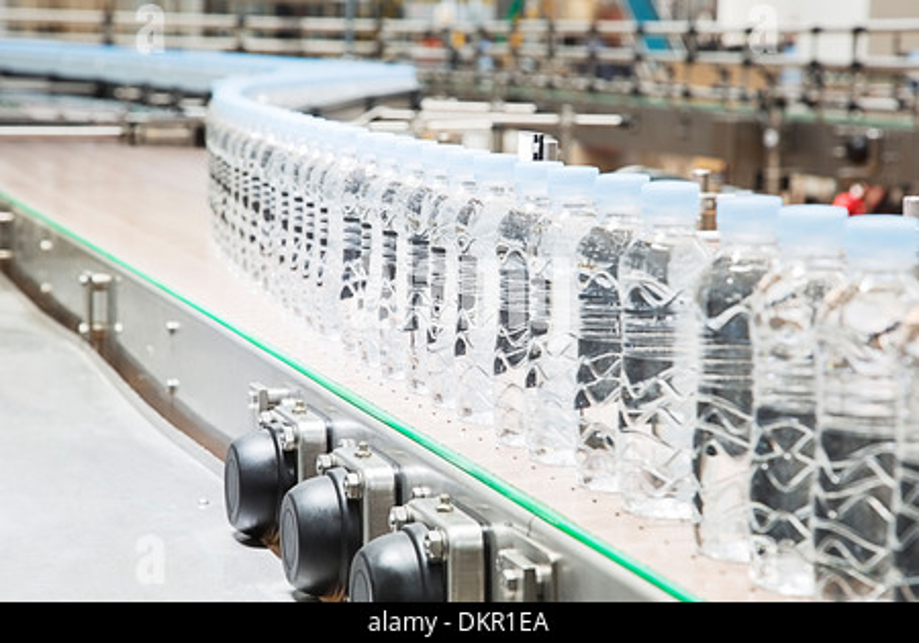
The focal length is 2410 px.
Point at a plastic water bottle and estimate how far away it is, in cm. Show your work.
Pixel: (791, 394)
Edges: (775, 590), (803, 207)
Size in pixels = sqrt((803 - 775)^2 + (590 - 207)^2) = 384 px
Physical size: about 18.7 cm
Distance = focal length * physical size / size in pixels = 2410 * 18.7 / 384 = 117.4 cm
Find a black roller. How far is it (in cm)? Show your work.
Pixel: (319, 533)
Edges: (315, 595), (329, 470)
Size in pixels = sqrt((329 - 315)^2 + (595 - 470)^2) = 126 px
Physical size: about 7.5 cm
Distance = focal length * physical size / size in pixels = 2410 * 7.5 / 126 = 143.5 cm
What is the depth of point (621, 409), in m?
1.288
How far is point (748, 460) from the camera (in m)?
1.199
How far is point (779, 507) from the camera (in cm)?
117.4
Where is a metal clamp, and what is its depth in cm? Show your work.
Pixel: (450, 543)
Edges: (419, 499), (485, 599)
Size in pixels = sqrt((485 - 419)^2 + (599 - 499)^2) = 120 px
Physical size: about 6.4 cm
Distance = focal length * physical size / size in pixels = 2410 * 6.4 / 120 = 128.5 cm
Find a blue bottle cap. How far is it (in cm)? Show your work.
Pixel: (811, 227)
Edges: (779, 227), (844, 227)
Size in pixels = 844 - 779 = 65 px
Physical size: about 3.1 cm
Distance = focal length * physical size / size in pixels = 2410 * 3.1 / 65 = 114.9 cm
